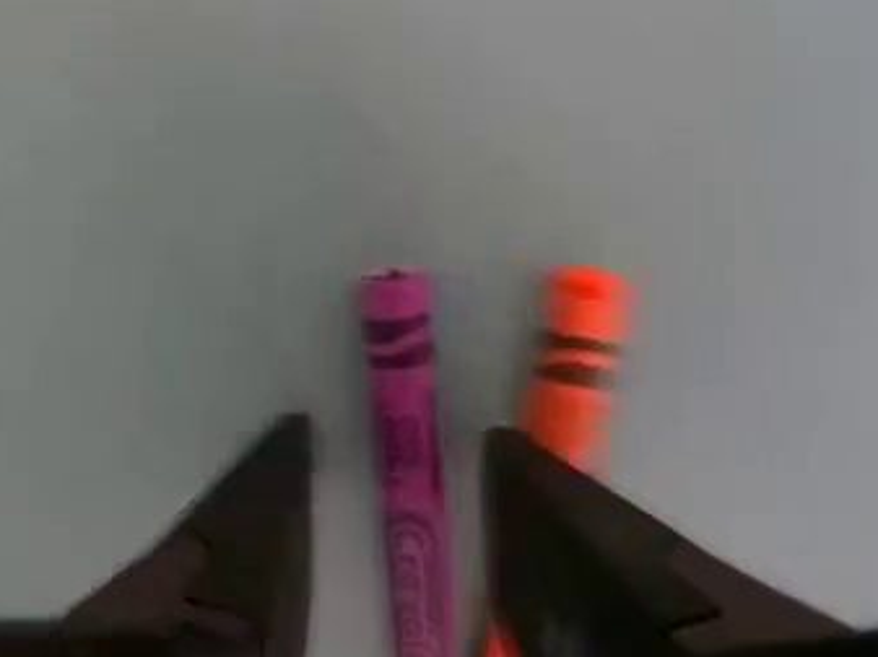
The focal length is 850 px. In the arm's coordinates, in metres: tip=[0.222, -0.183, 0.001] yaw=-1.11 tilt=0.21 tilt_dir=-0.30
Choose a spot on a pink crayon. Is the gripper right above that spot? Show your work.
Pink crayon: at (398, 434)
Spot straight below the gripper: (410, 465)
Offset right in the picture: about -0.004 m
Offset up in the picture: about 0.008 m
Picture right, in the arm's axes = (cos(yaw), sin(yaw)) = (cos(-1.11), sin(-1.11)) = (0.445, -0.896)
Picture up, in the arm's axes = (-sin(yaw), cos(yaw)) = (0.896, 0.445)
Move = offset right * picture right + offset up * picture up = -0.004 * (0.445, -0.896) + 0.008 * (0.896, 0.445) = (0.005, 0.007) m
New position = tip + move = (0.222, -0.183) + (0.005, 0.007) = (0.227, -0.176) m
Distance to move = sqrt(0.005^2 + 0.007^2) = 0.009 m
Lined up (within 0.02 m)? 0.009 < 0.02, so yes
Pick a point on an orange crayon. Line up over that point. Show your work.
Orange crayon: at (577, 372)
Spot straight below the gripper: (410, 465)
Offset right in the picture: about 0.017 m
Offset up in the picture: about 0.015 m
Picture right, in the arm's axes = (cos(yaw), sin(yaw)) = (cos(-1.11), sin(-1.11)) = (0.445, -0.896)
Picture up, in the arm's axes = (-sin(yaw), cos(yaw)) = (0.896, 0.445)
Move = offset right * picture right + offset up * picture up = 0.017 * (0.445, -0.896) + 0.015 * (0.896, 0.445) = (0.021, -0.009) m
New position = tip + move = (0.222, -0.183) + (0.021, -0.009) = (0.243, -0.192) m
Distance to move = sqrt(0.021^2 + (-0.009)^2) = 0.023 m
Lined up before the move (within 0.02 m)? 0.023 >= 0.02, so no
